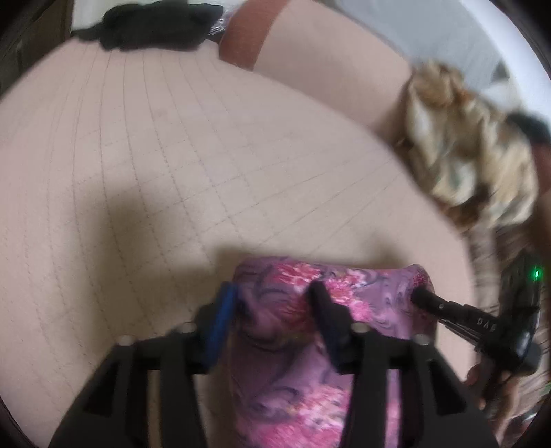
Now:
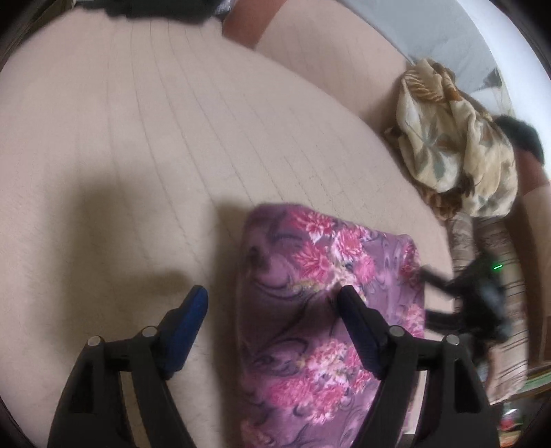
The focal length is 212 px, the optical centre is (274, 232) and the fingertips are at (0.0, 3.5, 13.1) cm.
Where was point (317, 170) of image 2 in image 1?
[319, 201]
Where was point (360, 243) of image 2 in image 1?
[351, 290]
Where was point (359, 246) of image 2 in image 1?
[349, 294]
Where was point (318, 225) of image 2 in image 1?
[304, 278]
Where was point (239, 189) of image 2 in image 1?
[232, 235]
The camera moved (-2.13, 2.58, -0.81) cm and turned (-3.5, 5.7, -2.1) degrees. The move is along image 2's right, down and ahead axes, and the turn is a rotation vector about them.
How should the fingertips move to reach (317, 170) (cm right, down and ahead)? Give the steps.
Match in image 1: (319, 201)
Lens distortion: too large to triangulate
Depth by eye ≈ 23.7 cm
Right of the camera ≈ 5.0 cm
Down from the camera ≈ -7.2 cm
Offset = (right, down, depth) − fingertips = (5.0, -7.2, 23.7) − (0.0, 3.5, 13.1) = (5.0, -10.7, 10.6) cm
Would closing now pinch that exact spot? no
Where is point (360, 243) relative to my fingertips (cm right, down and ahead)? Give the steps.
Match in image 1: (351, 290)
Lens distortion: too large to triangulate
Depth by eye ≈ 13.7 cm
Right of the camera ≈ 5.9 cm
Down from the camera ≈ 0.7 cm
Offset = (right, down, depth) − fingertips = (5.9, 0.7, 13.7) − (0.0, 3.5, 13.1) = (5.9, -2.8, 0.6) cm
Would closing now pinch that exact spot? no
